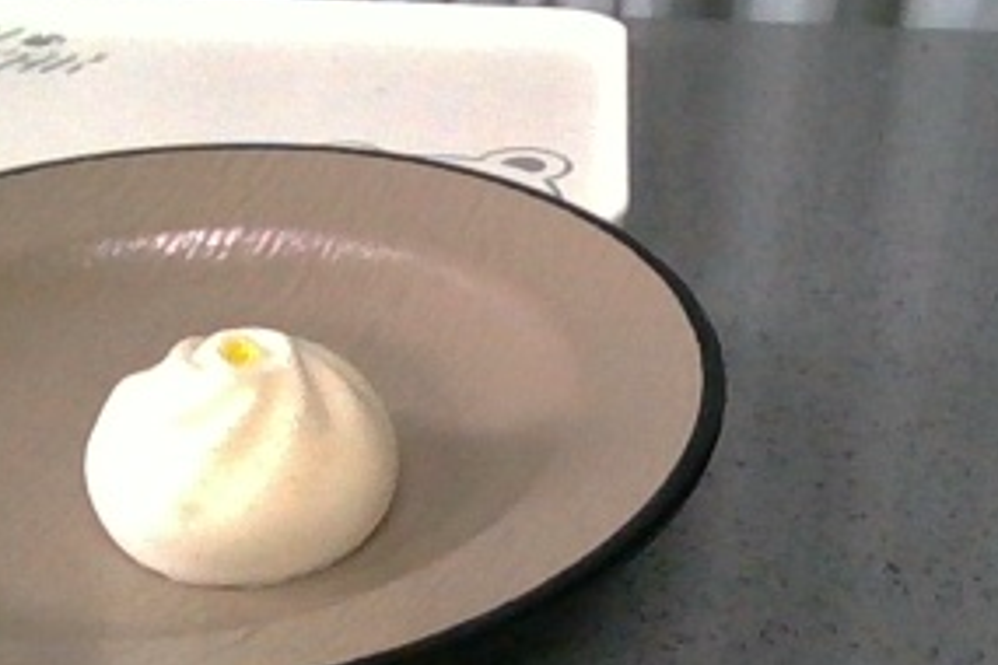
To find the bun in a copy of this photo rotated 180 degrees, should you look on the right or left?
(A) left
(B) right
B

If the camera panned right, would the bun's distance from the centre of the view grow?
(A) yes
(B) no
A

